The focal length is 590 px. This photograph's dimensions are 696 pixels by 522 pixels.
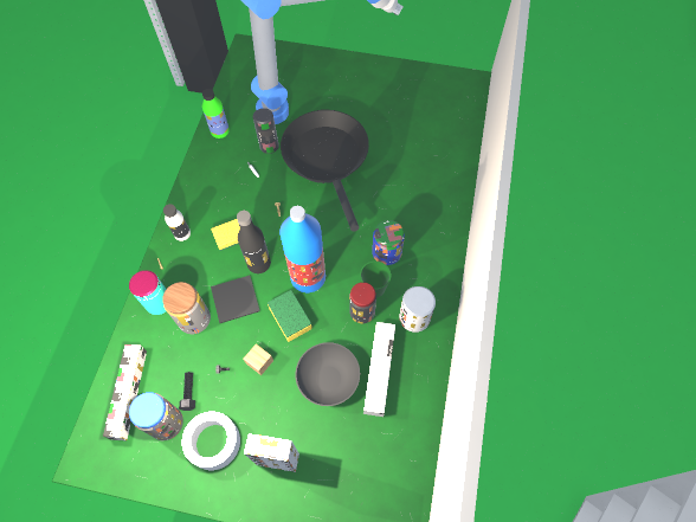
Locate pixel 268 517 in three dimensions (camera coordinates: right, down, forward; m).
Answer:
(-0.166, 0.533, 1.224)

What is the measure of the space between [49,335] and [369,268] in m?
1.585

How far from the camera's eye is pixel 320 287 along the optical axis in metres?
1.449

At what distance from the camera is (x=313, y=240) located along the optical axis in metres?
1.240

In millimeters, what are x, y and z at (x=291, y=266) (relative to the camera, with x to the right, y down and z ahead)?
(-128, 14, 1339)

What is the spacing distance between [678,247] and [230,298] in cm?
200.1

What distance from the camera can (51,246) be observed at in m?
2.531

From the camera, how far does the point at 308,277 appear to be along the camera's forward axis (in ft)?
4.494

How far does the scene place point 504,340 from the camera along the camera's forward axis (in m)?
2.324

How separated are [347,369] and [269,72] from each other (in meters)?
0.786

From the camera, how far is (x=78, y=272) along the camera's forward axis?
247.4cm

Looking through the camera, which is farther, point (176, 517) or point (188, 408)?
point (176, 517)

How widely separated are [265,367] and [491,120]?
822 mm

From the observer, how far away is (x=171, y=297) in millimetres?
1294

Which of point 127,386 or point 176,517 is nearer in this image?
point 127,386

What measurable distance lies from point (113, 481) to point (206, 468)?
210 millimetres

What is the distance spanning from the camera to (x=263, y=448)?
112.2 cm

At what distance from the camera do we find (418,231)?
4.992 ft

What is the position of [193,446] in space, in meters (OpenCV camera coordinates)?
(-0.329, 0.396, 1.257)

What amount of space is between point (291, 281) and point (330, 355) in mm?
211
